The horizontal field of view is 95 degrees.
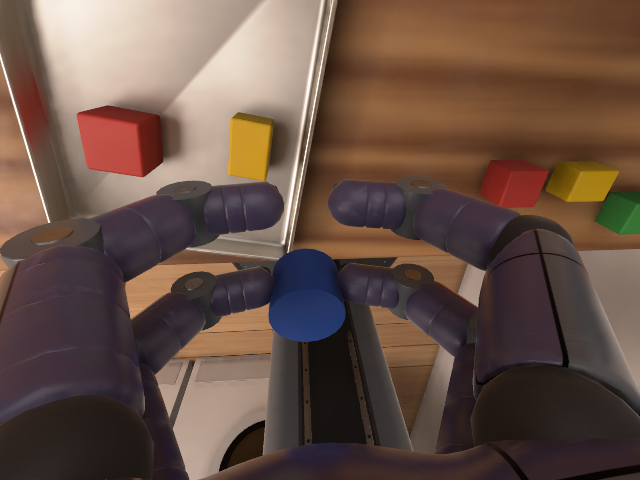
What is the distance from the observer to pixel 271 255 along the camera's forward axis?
0.248 m

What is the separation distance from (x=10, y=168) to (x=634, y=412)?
0.332 meters

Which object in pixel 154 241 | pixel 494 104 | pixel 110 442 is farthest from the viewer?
pixel 494 104

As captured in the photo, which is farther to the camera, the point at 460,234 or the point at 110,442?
the point at 460,234

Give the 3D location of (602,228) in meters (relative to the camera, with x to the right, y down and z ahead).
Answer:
(0.272, -0.011, 0.284)

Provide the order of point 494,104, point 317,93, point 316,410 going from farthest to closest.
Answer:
point 316,410 > point 494,104 > point 317,93

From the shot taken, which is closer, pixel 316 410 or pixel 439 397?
pixel 316 410

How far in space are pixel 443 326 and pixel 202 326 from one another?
0.327 feet

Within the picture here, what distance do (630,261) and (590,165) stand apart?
0.668m

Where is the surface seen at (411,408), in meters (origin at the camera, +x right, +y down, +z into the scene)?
(0.602, 1.109, 1.938)

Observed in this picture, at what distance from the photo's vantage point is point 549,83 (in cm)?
21.3

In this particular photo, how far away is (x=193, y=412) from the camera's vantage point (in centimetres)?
129.9

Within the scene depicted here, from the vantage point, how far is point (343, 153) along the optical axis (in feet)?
0.749

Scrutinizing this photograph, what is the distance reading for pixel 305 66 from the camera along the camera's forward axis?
0.193 meters

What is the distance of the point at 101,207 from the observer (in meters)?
0.233

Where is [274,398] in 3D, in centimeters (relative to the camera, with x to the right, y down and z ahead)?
(-7.9, 27.5, 51.1)

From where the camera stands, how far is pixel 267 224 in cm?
11.5

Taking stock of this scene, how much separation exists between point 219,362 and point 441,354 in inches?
46.57

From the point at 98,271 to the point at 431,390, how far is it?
6.658ft

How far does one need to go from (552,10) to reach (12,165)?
387 millimetres

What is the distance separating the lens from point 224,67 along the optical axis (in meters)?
0.190

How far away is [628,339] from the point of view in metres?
0.681

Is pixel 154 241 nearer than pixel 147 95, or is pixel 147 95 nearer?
pixel 154 241
